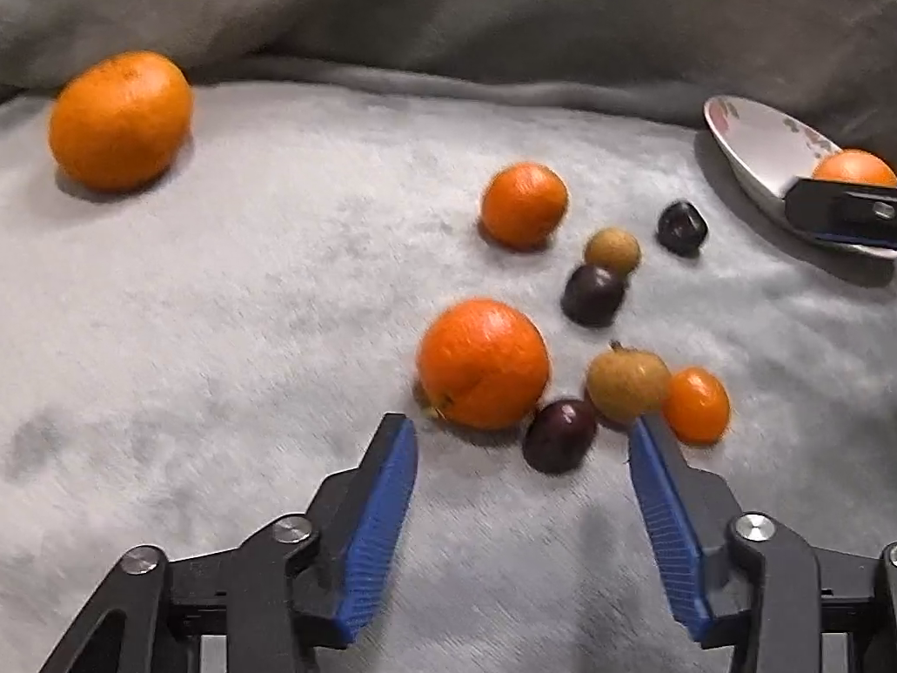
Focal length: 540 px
Input: Choose which is longer in real life, the dark round fruit at x=560, y=434 or the orange fruit at x=483, y=360.
Output: the orange fruit
Input: To move the dark round fruit at x=560, y=434 onto the spot where the orange fruit at x=483, y=360 is, which way and how far in camera left/right, up/down and forward/back? [cm]
Output: left by 2.2 cm, up by 2.4 cm, back by 0.9 cm
